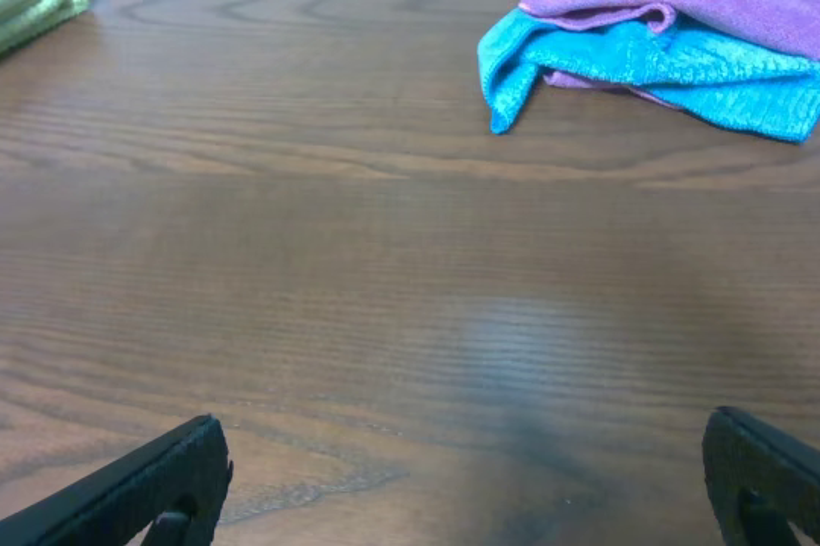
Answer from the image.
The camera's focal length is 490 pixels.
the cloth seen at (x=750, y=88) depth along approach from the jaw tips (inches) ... 11
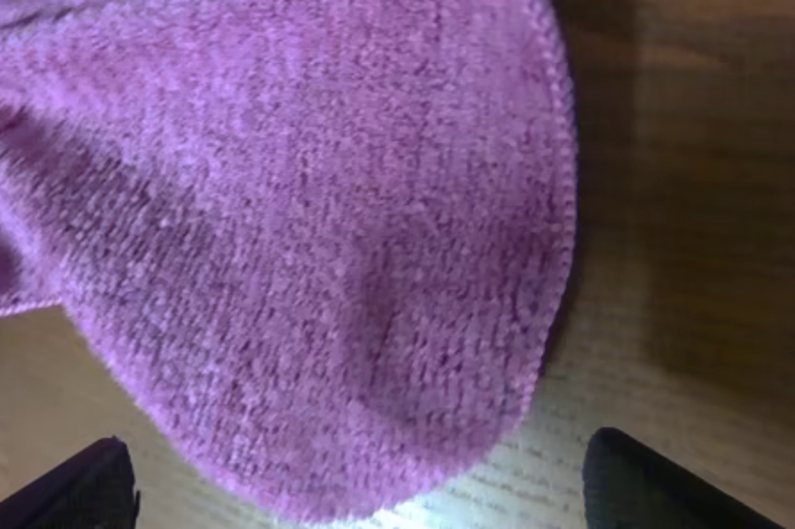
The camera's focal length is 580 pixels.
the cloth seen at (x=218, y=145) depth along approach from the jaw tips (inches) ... 3
